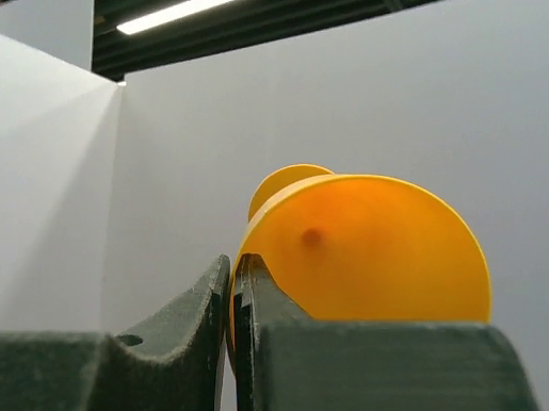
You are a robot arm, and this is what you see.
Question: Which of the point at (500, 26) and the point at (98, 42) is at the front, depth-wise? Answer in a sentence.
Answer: The point at (500, 26) sits closer.

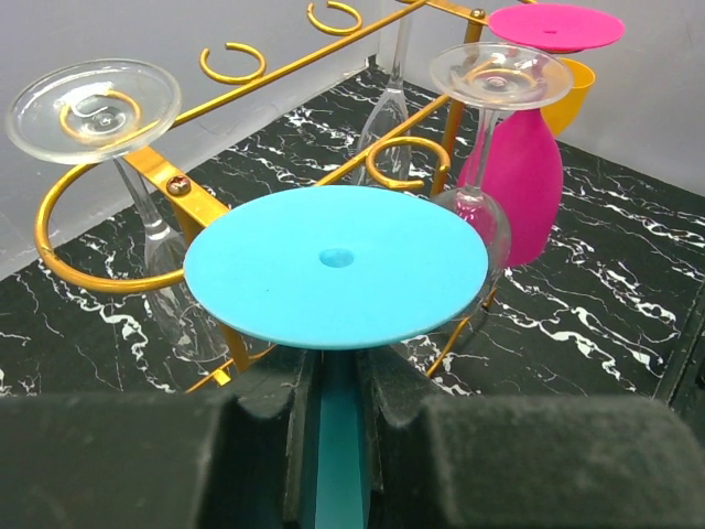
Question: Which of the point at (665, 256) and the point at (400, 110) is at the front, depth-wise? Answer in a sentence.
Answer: The point at (400, 110) sits closer.

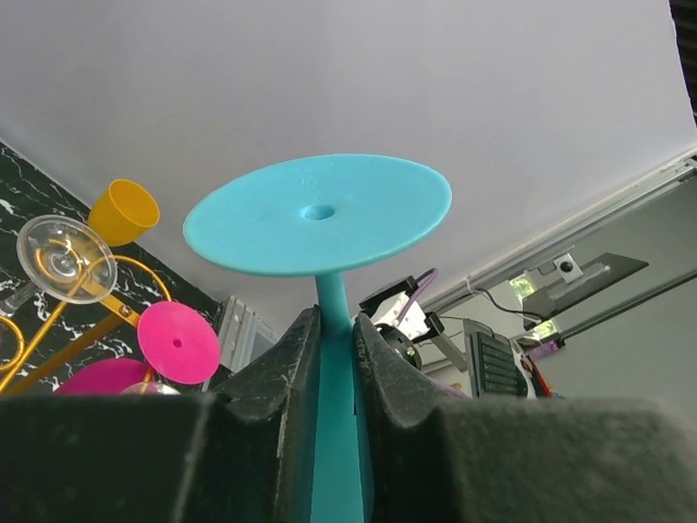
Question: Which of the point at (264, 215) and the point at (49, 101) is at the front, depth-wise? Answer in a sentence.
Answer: The point at (264, 215) sits closer.

